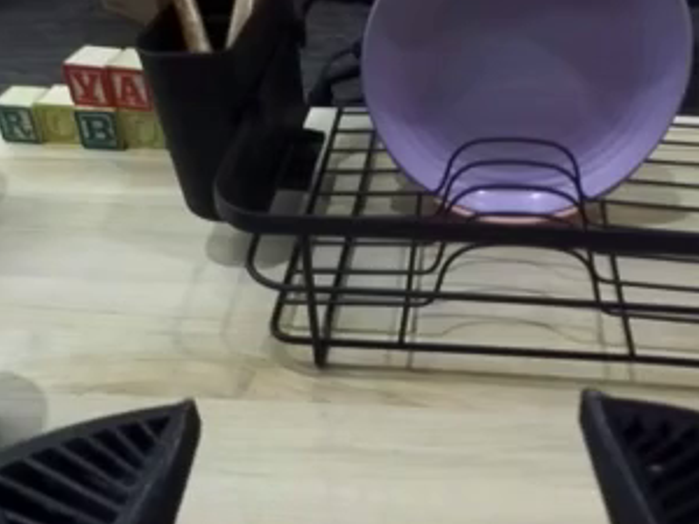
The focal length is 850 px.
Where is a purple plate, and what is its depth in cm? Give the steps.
Location: (532, 38)
Opposite edges: (364, 71), (688, 71)
Size in pixels = 688 − 364 = 324 px
Physical size ≈ 17.5 cm
Depth = focal length × physical size / size in pixels = 850 × 17.5 / 324 = 45.9 cm
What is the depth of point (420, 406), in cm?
40.3
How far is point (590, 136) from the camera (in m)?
0.50
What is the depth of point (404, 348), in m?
0.43
